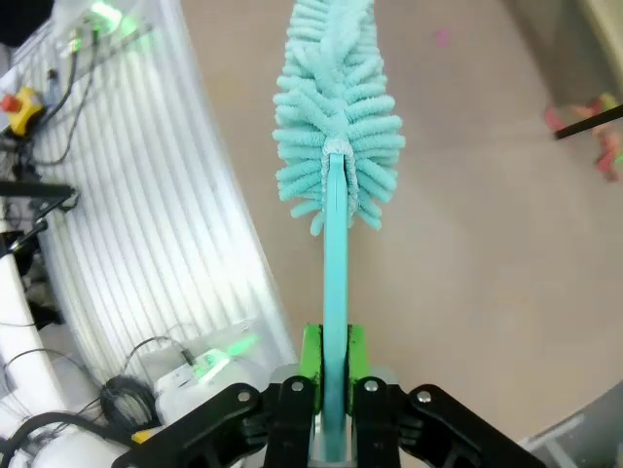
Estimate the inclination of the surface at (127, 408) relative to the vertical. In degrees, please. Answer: 82°
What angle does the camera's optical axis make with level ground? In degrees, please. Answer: 83°
